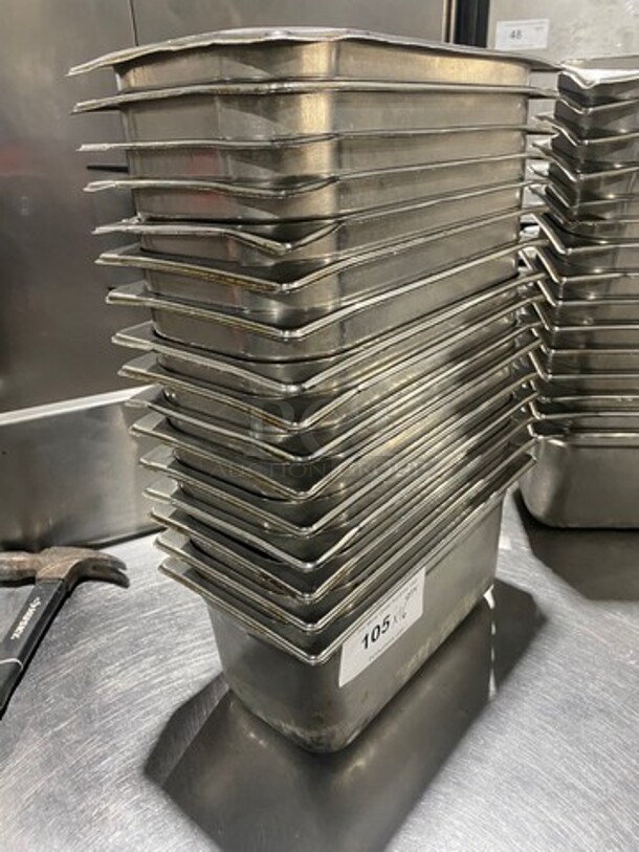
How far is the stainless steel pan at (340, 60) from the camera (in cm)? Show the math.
Edge pixels: (74, 66), (548, 63)
True span ~ 33.6 cm
Span in the image = sqrt((548 - 74)**2 + (66 - 63)**2) = 474 px
Focal length ~ 640 px
Distance from the camera = focal length * true span / span in the image = 640 * 33.6 / 474 = 45.4 cm
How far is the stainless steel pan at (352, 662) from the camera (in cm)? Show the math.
Edge pixels: (218, 656), (498, 556)
True span ~ 27.5 cm
Span in the image = sqrt((498 - 218)**2 + (656 - 556)**2) = 297 px
Distance from the camera = focal length * true span / span in the image = 640 * 27.5 / 297 = 59.3 cm
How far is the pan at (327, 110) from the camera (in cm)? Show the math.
Edge pixels: (76, 113), (527, 102)
True span ~ 32.4 cm
Span in the image = sqrt((527 - 76)**2 + (113 - 102)**2) = 451 px
Distance from the camera = focal length * true span / span in the image = 640 * 32.4 / 451 = 46.0 cm
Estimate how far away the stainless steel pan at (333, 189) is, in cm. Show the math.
Edge pixels: (86, 191), (524, 166)
True span ~ 32.8 cm
Span in the image = sqrt((524 - 86)**2 + (191 - 166)**2) = 439 px
Distance from the camera = focal length * true span / span in the image = 640 * 32.8 / 439 = 47.8 cm
